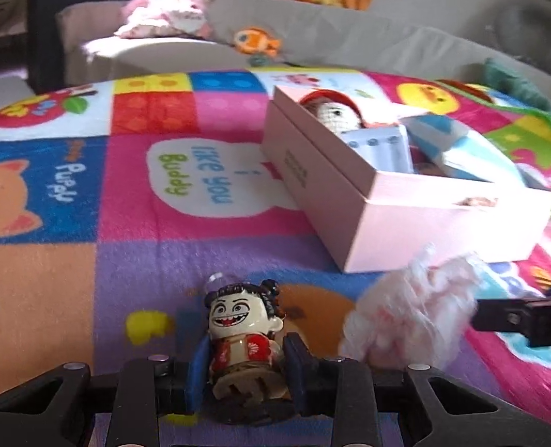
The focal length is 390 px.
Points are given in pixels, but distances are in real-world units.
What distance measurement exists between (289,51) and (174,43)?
1.575 ft

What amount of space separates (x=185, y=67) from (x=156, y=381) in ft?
4.10

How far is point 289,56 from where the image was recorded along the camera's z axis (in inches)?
58.14

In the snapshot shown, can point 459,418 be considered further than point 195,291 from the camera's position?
No

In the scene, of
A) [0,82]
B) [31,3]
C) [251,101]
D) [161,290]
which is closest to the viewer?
[161,290]

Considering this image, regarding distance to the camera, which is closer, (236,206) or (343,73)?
(236,206)

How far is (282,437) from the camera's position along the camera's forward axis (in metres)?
0.13

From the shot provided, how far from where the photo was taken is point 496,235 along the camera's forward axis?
25.7cm

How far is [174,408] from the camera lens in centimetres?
9.1

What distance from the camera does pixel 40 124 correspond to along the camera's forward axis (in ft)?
1.14

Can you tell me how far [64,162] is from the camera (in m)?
0.29

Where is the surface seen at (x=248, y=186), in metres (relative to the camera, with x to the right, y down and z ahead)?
(-0.021, -0.030, 0.306)

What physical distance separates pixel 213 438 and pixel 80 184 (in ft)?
0.72

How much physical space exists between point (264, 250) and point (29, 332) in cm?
14.3

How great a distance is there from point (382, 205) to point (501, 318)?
0.09 m

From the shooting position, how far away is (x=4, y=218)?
212 mm

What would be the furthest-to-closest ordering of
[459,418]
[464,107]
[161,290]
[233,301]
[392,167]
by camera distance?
[464,107]
[392,167]
[161,290]
[233,301]
[459,418]

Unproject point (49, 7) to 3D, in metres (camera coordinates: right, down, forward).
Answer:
(-1.225, -1.247, 1.648)

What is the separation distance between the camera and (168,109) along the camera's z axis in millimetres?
415

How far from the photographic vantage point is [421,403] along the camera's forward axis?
2.92 inches

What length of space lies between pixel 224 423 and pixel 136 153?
0.26m

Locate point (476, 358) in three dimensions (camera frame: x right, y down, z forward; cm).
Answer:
(11.4, 7.3, 18.6)
